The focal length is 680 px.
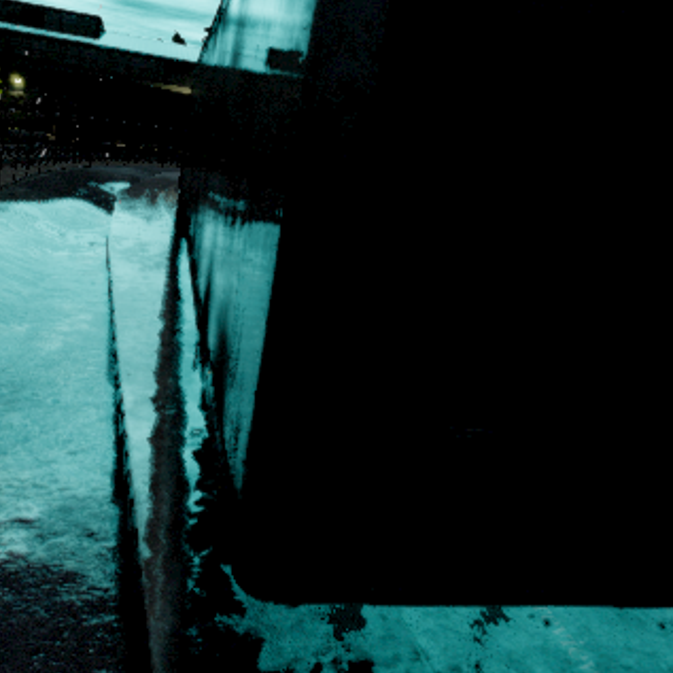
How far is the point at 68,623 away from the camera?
4003 millimetres

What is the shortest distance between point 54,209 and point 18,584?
13327mm

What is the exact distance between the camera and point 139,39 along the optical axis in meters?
60.0

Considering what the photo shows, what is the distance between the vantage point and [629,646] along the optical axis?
3.93m

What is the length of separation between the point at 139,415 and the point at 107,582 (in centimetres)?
140

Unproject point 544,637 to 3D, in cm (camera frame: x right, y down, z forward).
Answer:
(104, 145, 387)

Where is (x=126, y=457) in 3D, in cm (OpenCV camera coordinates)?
(-150, 79, 499)

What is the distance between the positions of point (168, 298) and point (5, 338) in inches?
79.4

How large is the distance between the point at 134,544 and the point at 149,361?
274 cm

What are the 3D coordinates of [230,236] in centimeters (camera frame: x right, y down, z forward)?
(-56, -55, 350)

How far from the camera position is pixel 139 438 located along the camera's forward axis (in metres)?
5.09

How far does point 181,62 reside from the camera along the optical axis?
52896 mm

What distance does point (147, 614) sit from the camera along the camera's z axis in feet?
11.4

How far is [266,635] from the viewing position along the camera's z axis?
3490 millimetres

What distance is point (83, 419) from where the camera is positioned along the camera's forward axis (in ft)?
20.7

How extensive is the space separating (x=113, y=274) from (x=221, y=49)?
178 inches

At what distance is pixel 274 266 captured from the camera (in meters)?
2.12
